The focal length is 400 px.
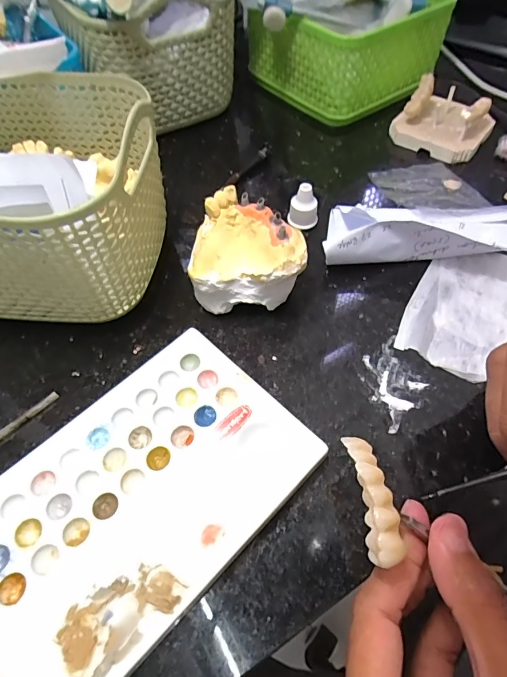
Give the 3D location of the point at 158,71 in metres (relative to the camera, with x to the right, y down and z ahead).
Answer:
(-0.068, -0.191, 0.289)

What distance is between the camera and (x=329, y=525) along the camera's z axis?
0.560ft

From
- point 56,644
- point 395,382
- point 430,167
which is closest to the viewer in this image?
point 56,644

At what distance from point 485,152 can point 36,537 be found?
0.39m

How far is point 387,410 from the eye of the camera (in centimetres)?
19.9

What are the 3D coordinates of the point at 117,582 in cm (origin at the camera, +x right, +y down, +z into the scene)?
(-5.1, 9.2, 15.2)

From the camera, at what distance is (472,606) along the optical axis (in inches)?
5.37

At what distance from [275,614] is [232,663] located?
0.85 inches

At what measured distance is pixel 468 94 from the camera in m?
0.37

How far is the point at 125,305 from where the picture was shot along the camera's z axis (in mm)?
220

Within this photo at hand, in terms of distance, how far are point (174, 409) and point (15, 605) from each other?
92 millimetres

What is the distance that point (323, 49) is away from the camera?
29.8 centimetres

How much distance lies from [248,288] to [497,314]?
0.14 m

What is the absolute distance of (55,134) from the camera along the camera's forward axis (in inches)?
9.65

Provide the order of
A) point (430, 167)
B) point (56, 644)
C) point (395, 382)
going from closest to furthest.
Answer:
1. point (56, 644)
2. point (395, 382)
3. point (430, 167)

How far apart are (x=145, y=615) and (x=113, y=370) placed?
11.3 cm

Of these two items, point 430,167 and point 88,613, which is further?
point 430,167

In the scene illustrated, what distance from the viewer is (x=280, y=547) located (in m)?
0.17

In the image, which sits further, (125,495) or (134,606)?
(125,495)

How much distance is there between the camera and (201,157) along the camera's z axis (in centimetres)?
32.0

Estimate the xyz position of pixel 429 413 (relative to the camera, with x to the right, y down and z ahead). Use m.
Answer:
(0.087, 0.037, 0.198)

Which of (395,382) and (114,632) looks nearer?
(114,632)

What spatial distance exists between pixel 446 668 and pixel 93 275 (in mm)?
229
